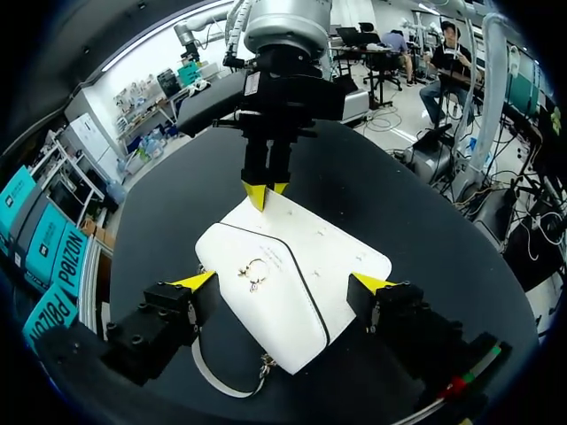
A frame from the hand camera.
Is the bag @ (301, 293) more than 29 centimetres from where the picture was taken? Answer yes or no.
No.
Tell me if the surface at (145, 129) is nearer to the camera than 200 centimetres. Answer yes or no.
No.
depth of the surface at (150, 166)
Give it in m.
2.787 metres.
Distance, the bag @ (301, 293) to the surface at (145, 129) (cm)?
473.9 centimetres.
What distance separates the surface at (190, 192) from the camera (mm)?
389 millimetres.
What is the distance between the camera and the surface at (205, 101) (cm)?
100.0 centimetres.
